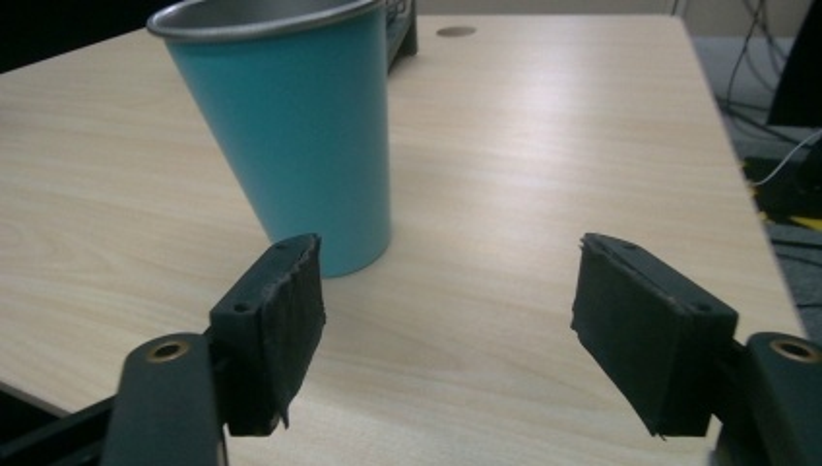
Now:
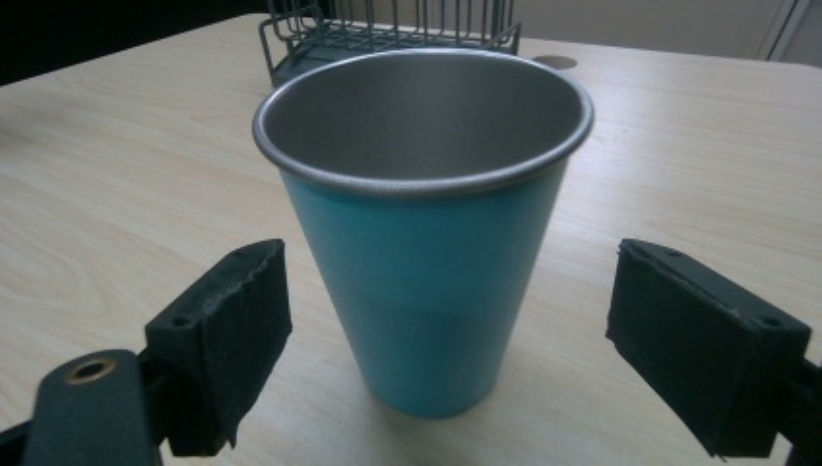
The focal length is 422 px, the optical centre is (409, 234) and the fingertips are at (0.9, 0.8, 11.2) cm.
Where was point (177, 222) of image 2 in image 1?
[114, 183]
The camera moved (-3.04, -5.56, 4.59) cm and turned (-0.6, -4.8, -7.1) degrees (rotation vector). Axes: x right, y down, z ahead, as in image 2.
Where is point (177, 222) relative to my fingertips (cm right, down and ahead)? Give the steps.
Same point in image 1: (114, 183)
Lens distortion: small
Corrected for the turn = (114, 183) rotated by (0.6, 4.8, 7.1) degrees = (172, 149)
Parallax in y = 149 - 222 = -73 px
Pixels from centre = 149 - 234 = -85 px
Depth = (focal length * move down - pixels from centre * move ahead) / parallax = (422 * (-5.56) - (-85) * 4.59) / (-73) = (-2346.32 - (-390.15)) / (-73) = -1956.17 / (-73) = 26.8 cm
Right of the camera = (x - centre x) * depth / focal length = (177 - 409) * 26.8 / 422 = -14.7 cm
Down from the camera = (y - centre y) * depth / focal length = (222 - 234) * 26.8 / 422 = -0.8 cm
From the fingertips = (right, down, depth) - fingertips = (-14.7, -0.8, 26.8) - (0.9, 0.8, 11.2) = (-15.6, -1.6, 15.6) cm
Would closing now pinch that exact spot? no
